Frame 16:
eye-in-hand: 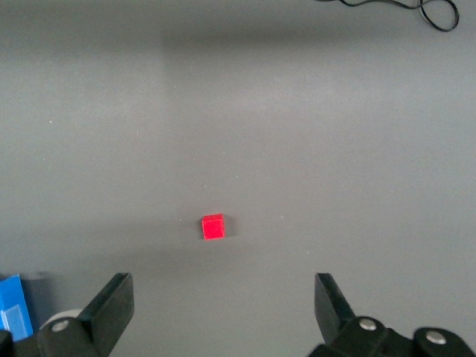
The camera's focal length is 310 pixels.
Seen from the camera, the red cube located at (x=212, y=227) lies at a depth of 56 cm.
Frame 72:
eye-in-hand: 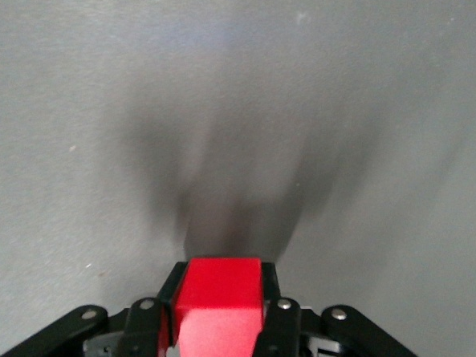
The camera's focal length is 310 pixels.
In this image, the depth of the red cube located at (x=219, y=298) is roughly 12 cm.
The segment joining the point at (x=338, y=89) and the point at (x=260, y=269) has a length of 9 cm.
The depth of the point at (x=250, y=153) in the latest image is 15 cm.
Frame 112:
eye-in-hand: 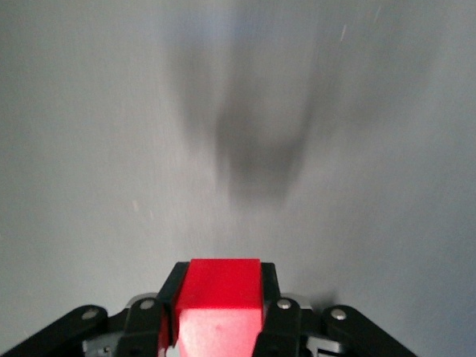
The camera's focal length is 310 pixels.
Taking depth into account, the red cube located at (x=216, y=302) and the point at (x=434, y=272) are 19 cm apart.
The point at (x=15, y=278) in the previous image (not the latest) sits 15 cm from the camera.
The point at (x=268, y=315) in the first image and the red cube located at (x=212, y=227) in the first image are 23 cm apart.
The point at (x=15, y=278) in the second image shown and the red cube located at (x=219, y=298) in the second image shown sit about 11 cm from each other.
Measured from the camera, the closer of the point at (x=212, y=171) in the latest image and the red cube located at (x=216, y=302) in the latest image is the red cube located at (x=216, y=302) in the latest image.
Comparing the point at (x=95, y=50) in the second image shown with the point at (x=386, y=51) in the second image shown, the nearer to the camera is the point at (x=95, y=50) in the second image shown.
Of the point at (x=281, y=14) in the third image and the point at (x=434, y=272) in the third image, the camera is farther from the point at (x=434, y=272) in the third image.
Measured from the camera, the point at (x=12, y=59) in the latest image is 17 cm away.
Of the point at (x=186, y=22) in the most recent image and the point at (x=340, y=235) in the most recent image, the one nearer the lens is the point at (x=186, y=22) in the most recent image.
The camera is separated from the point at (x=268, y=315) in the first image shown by 63 cm.
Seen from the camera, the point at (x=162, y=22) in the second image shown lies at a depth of 13 cm.
